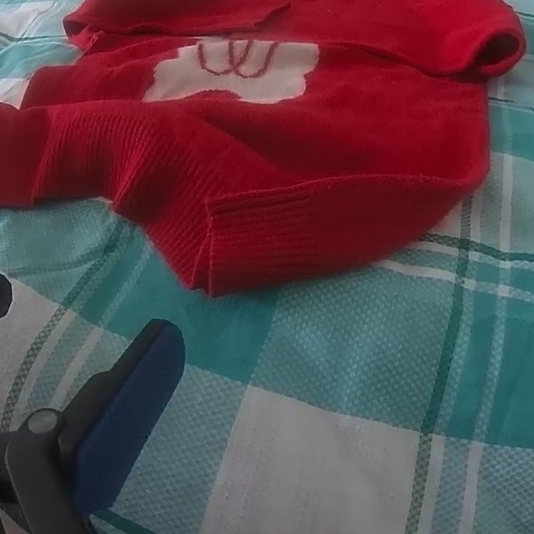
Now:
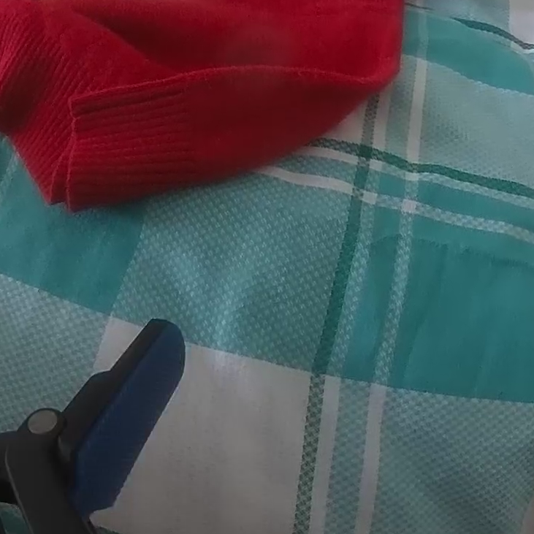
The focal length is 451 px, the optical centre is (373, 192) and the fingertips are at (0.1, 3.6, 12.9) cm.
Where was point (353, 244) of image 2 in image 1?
[457, 324]
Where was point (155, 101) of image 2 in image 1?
[285, 205]
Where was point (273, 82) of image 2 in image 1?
[386, 188]
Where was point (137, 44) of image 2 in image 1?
[259, 150]
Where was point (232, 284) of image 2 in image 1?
[355, 359]
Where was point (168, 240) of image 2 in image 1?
[298, 322]
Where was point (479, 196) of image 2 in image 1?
out of view
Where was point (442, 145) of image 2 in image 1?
[529, 234]
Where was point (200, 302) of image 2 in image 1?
[327, 374]
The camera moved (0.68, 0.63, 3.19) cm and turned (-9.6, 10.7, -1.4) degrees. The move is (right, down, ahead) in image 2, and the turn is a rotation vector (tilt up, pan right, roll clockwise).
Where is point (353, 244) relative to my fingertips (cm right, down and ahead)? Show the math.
Same point in image 1: (457, 324)
Lens distortion: too large to triangulate
Estimated depth ≈ 17.1 cm
Right of the camera = (x − centre x) × depth ÷ focal length = (353 − 373) × 17.1 ÷ 451 = -0.8 cm
Down from the camera = (y − centre y) × depth ÷ focal length = (244 − 192) × 17.1 ÷ 451 = 2.0 cm
Offset = (right, down, depth) − fingertips = (-0.8, 2.0, 17.1) − (0.1, 3.6, 12.9) = (-0.9, -1.6, 4.2) cm
Between the fingers? no
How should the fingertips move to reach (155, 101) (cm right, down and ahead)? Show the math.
Same point in image 1: (285, 205)
Lens distortion: too large to triangulate
Estimated depth ≈ 15.1 cm
Right of the camera ≈ -8.1 cm
Down from the camera ≈ -3.4 cm
Offset = (right, down, depth) − fingertips = (-8.1, -3.4, 15.1) − (0.1, 3.6, 12.9) = (-8.2, -7.0, 2.2) cm
Between the fingers? no
